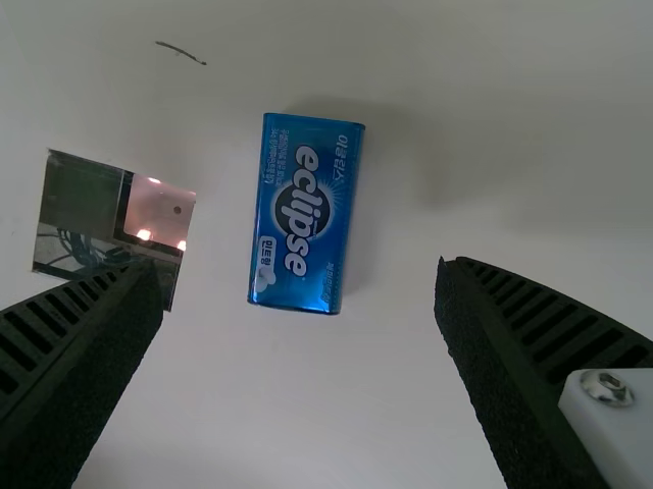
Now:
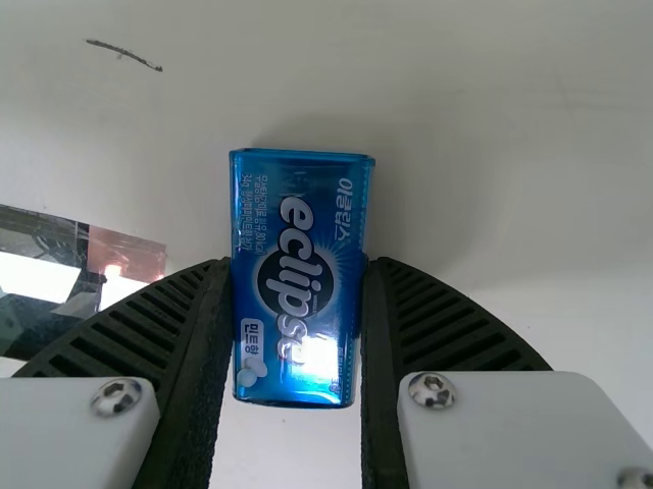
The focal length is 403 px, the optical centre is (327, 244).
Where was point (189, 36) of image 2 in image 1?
[227, 41]
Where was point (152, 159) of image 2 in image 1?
[192, 127]
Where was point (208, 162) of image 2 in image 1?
[233, 131]
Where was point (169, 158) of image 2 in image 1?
[205, 127]
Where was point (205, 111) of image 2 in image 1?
[234, 94]
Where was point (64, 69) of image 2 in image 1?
[137, 61]
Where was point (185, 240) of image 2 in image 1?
[210, 190]
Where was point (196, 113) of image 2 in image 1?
[227, 95]
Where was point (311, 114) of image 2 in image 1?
[309, 99]
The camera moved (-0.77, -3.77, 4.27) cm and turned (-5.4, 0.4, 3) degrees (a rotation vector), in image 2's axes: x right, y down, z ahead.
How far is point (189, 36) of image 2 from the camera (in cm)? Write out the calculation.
Same point in image 1: (227, 41)
Lens distortion: small
Corrected for the turn = (227, 41) rotated by (5.4, -0.4, -3) degrees = (206, -4)
Shift in y = -4 - 36 = -40 px
Pixels from centre = -4 - 244 = -248 px
Depth = (focal length · move down - pixels from centre · move ahead) / shift = (403 · (-3.77) - (-248) · 4.27) / (-40) = (-1519.31 - (-1058.96)) / (-40) = -460.35 / (-40) = 11.5 cm
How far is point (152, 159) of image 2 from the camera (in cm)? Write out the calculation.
Same point in image 1: (192, 127)
Lens distortion: small
Corrected for the turn = (192, 127) rotated by (5.4, -0.4, -3) degrees = (177, 92)
Shift in y = 92 - 159 = -67 px
Pixels from centre = 92 - 244 = -152 px
Depth = (focal length · move down - pixels from centre · move ahead) / shift = (403 · (-3.77) - (-152) · 4.27) / (-67) = (-1519.31 - (-649.04)) / (-67) = -870.27 / (-67) = 13.0 cm
